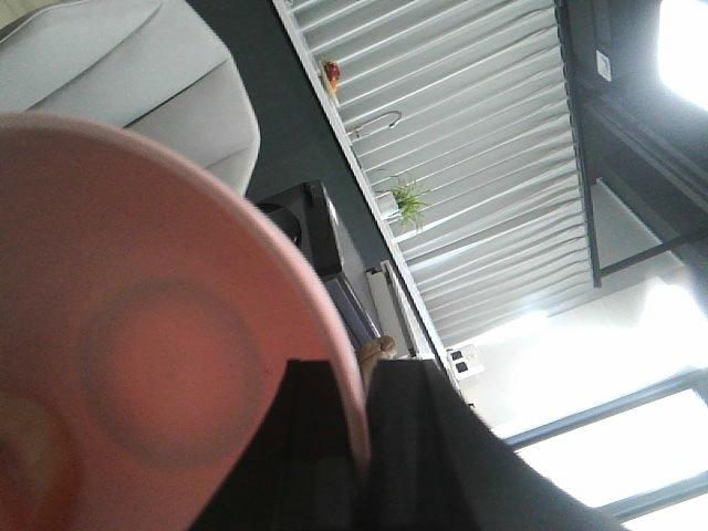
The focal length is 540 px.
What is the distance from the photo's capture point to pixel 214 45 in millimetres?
1024

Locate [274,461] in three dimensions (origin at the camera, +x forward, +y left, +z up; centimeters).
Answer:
(8.2, 1.1, -3.1)

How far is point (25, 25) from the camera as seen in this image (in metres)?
0.765

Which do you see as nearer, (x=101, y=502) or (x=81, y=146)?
(x=81, y=146)

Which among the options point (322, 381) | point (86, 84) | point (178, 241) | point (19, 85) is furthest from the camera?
point (86, 84)

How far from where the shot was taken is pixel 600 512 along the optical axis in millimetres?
69

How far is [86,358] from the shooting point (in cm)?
16.1

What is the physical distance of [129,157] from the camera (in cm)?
12.4

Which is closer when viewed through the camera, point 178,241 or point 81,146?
point 81,146

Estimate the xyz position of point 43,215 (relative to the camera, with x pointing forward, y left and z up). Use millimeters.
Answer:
(139, 78, 10)

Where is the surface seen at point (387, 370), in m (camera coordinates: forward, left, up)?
(0.108, -0.007, -0.023)

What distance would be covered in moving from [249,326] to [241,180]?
0.960 metres

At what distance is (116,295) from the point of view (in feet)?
0.518

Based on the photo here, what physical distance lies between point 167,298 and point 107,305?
0.059 feet

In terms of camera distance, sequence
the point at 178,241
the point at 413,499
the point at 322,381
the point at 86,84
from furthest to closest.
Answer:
the point at 86,84, the point at 178,241, the point at 322,381, the point at 413,499

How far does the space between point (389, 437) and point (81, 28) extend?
3.011ft

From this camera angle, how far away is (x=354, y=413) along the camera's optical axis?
0.310 ft

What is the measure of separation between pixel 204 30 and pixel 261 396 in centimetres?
98.4

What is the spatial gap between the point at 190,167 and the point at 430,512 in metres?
0.078

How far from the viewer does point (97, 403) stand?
163mm

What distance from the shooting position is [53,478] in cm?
15.7

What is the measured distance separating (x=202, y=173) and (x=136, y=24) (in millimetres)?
909

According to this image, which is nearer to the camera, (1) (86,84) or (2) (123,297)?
(2) (123,297)
